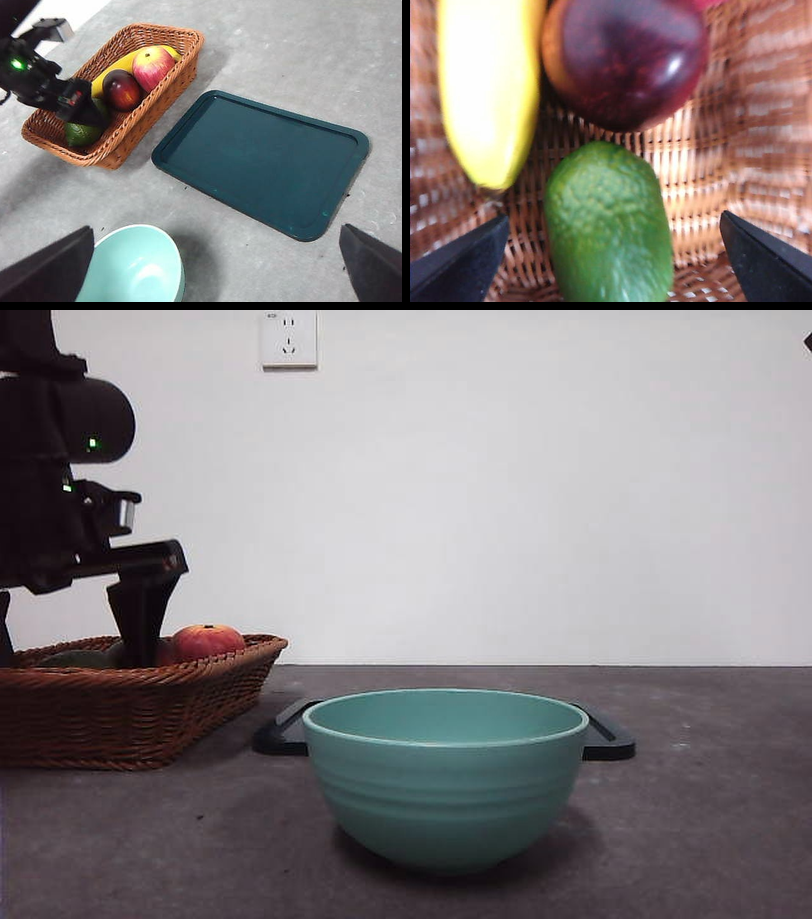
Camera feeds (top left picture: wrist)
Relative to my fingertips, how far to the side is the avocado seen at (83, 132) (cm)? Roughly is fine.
20 centimeters left.
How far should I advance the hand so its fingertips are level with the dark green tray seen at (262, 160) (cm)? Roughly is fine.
30 centimeters.
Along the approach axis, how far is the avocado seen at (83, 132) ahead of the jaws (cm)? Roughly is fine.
38 centimeters.
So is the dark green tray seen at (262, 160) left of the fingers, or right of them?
Right.
